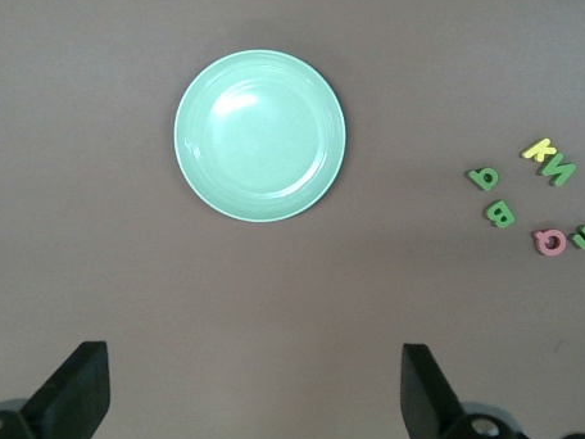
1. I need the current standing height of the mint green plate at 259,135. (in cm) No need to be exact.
2 centimeters
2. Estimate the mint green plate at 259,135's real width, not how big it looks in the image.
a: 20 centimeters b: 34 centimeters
a
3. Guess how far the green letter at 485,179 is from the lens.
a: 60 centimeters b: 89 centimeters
a
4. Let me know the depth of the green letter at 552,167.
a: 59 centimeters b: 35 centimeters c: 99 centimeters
a
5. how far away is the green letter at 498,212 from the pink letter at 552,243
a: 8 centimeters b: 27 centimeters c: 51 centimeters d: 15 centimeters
a
